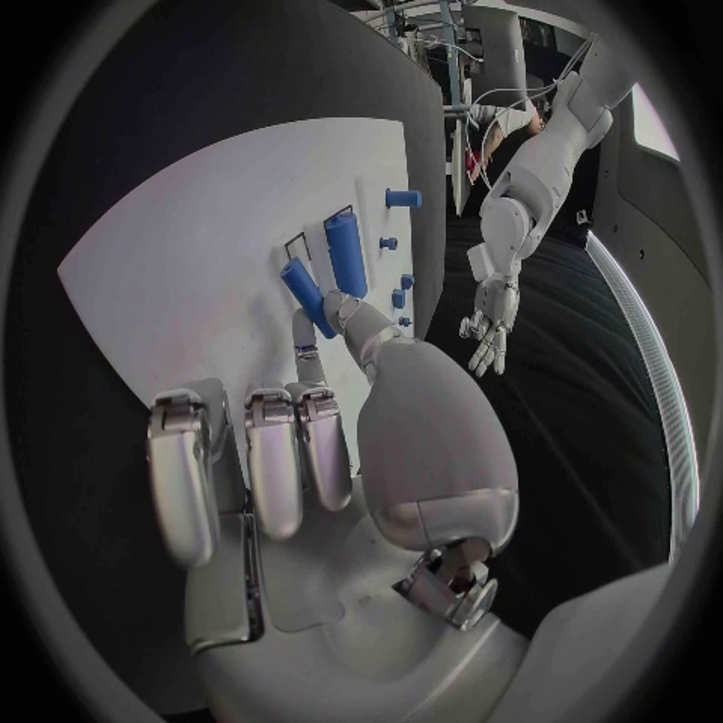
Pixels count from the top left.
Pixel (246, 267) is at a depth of 114 mm.
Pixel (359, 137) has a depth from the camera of 167 mm.
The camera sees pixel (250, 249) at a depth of 113 mm.
